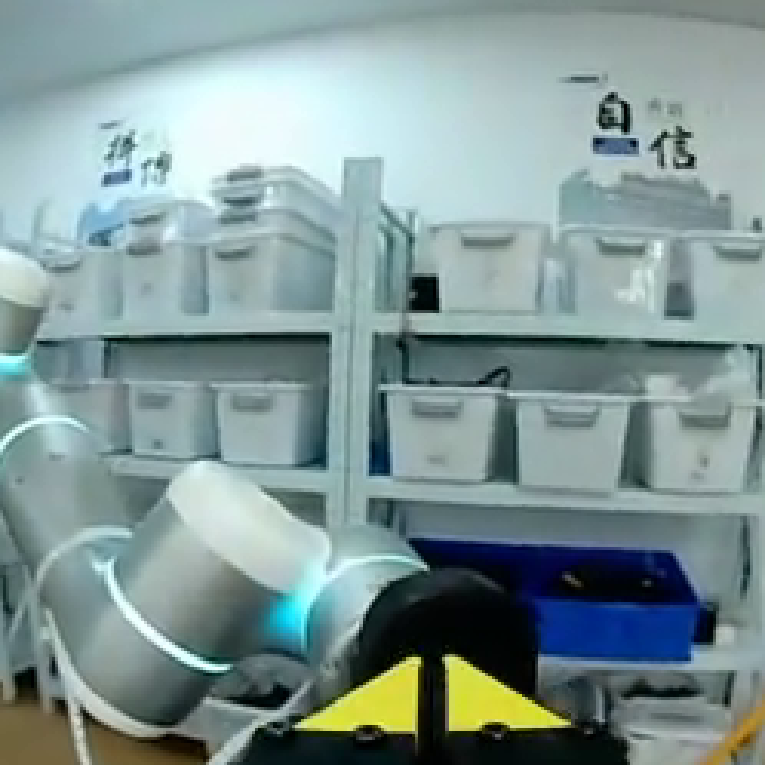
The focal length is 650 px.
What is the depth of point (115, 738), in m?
1.804
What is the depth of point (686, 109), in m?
1.967
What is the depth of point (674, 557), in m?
1.927
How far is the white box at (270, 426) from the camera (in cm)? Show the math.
Actual size: about 23.1 cm
Edges: (270, 382), (270, 465)
Size in the image = 465 - 382 = 83 px
Depth = focal length * actual size / size in the image = 650 * 23.1 / 83 = 180.9 cm
